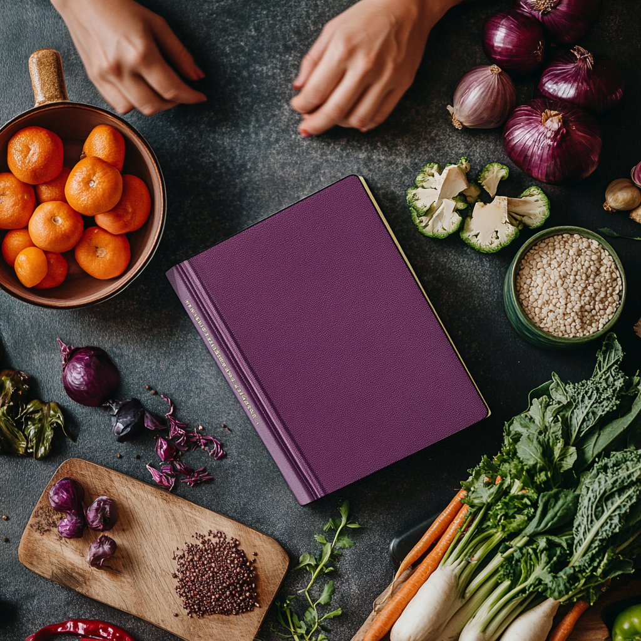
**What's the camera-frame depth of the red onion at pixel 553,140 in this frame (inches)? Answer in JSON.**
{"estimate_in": 26.7}

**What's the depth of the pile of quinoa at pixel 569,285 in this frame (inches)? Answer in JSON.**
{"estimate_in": 27.0}

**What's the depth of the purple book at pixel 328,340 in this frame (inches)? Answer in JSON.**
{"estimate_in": 27.9}

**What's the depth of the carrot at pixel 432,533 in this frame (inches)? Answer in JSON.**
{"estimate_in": 28.0}

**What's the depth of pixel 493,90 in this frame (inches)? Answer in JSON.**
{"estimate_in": 27.3}

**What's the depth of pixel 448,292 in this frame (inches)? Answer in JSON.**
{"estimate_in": 28.9}

